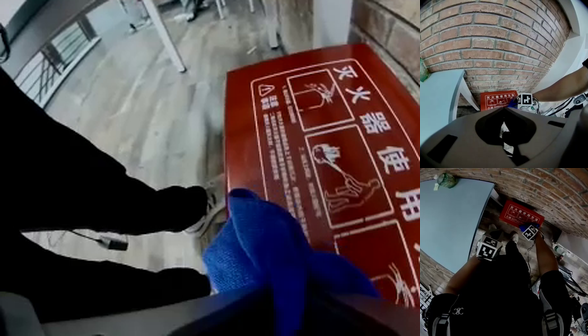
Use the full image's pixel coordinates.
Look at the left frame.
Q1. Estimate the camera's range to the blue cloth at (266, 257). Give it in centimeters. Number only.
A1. 9.5

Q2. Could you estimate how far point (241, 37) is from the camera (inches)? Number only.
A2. 59.3

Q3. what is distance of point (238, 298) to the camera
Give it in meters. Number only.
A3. 0.078

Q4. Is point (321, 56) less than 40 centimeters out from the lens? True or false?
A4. true

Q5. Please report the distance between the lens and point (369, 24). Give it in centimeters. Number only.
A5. 20.4

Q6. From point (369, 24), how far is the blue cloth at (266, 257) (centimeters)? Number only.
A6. 37.3

